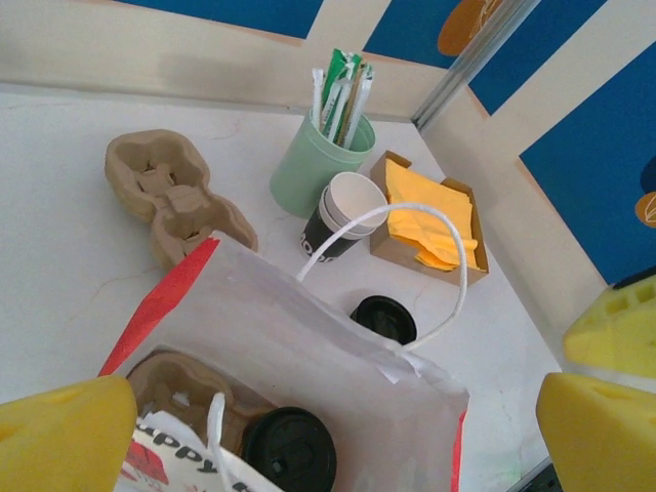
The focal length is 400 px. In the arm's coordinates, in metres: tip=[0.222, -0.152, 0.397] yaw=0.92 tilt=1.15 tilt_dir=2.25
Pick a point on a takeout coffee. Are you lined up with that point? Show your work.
Takeout coffee: pixel (339, 219)
Going straight down, the gripper lands at: (205, 471)
Error right in the image ≈ 0.143 m
Error up in the image ≈ 0.302 m
Image right, in the arm's axes = (cos(yaw), sin(yaw)) = (cos(0.92), sin(0.92)) = (0.606, 0.796)
Image up, in the arm's axes = (-sin(yaw), cos(yaw)) = (-0.796, 0.606)
Move = error right × image right + error up × image up = 0.143 × (0.606, 0.796) + 0.302 × (-0.796, 0.606) = (-0.154, 0.297) m
Target = tip + move = (0.222, -0.152) + (-0.154, 0.297) = (0.068, 0.145) m
Length of the move = √((-0.154)² + 0.297²) = 0.335 m
Lined up (within 0.02 m)? 0.335 ≥ 0.02, so no
